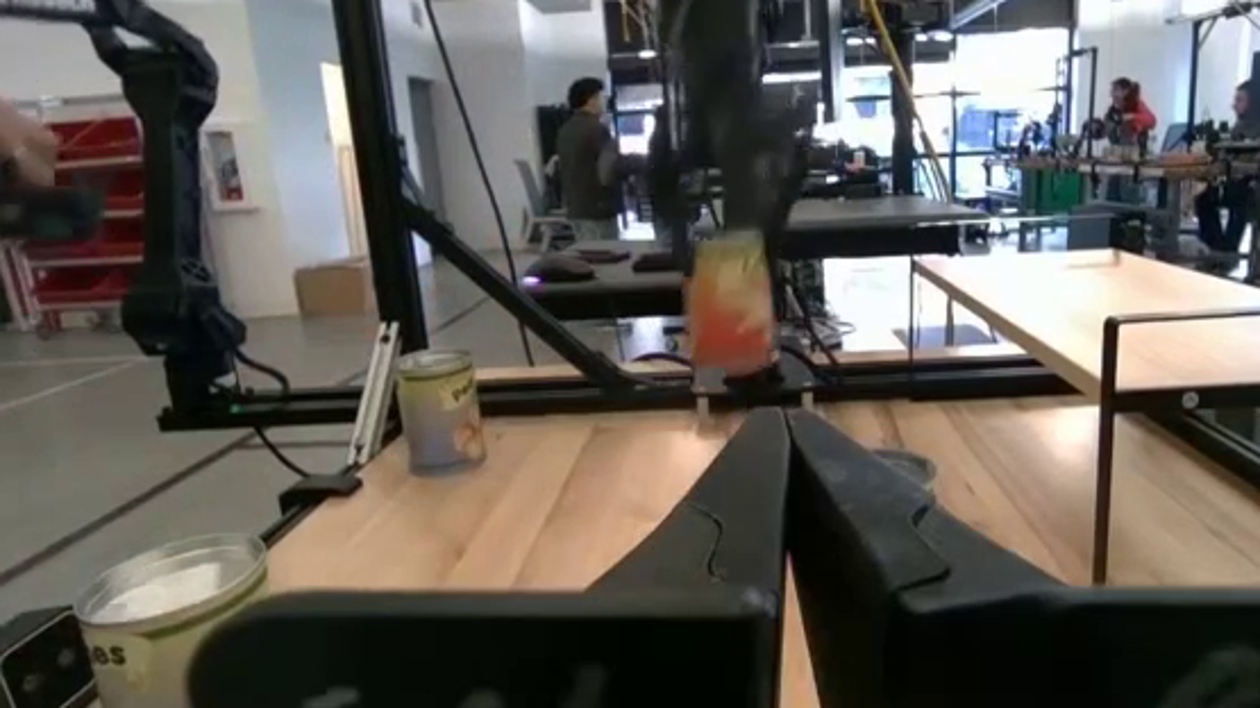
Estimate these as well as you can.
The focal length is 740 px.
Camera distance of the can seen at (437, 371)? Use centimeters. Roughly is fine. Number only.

62

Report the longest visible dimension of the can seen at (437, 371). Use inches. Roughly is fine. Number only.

4

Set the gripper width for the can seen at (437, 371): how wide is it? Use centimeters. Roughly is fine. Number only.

6

